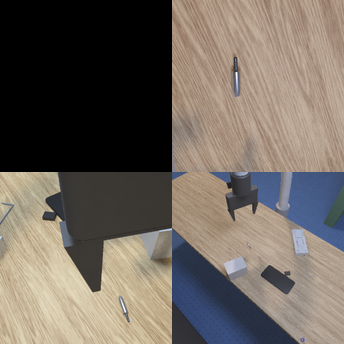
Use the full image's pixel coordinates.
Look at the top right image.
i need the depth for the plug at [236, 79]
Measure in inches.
11.4
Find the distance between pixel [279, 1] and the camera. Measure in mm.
265
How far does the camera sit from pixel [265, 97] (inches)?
12.3
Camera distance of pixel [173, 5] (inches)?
10.3
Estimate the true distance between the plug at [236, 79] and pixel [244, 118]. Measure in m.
0.055
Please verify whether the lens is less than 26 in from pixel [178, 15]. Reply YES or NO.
YES.
